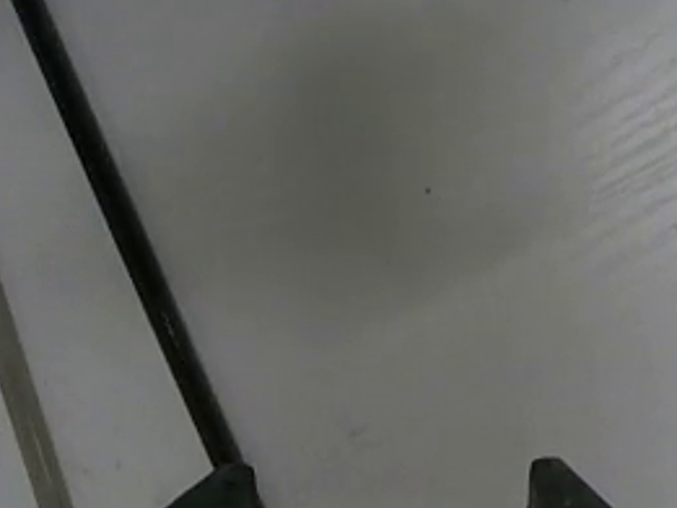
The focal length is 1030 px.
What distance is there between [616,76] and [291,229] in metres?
0.059

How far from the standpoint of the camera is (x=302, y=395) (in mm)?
193

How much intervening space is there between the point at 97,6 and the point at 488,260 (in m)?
0.074

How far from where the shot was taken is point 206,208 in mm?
176

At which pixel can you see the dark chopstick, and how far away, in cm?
(162, 312), 18.6 cm

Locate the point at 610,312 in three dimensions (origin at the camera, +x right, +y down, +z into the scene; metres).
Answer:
(0.048, 0.010, 0.177)

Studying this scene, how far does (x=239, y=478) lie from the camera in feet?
0.453

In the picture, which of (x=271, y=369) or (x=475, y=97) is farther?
(x=271, y=369)

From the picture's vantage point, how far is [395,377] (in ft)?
0.619

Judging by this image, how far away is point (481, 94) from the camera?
161 mm

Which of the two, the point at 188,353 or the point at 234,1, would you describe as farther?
the point at 188,353

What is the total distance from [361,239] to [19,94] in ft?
0.195

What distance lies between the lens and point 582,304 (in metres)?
0.177

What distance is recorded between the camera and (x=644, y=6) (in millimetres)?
152

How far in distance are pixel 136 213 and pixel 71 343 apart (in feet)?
0.103

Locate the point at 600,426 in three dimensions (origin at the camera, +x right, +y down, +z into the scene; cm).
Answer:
(5.0, 3.3, 18.9)

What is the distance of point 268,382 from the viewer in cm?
19.2
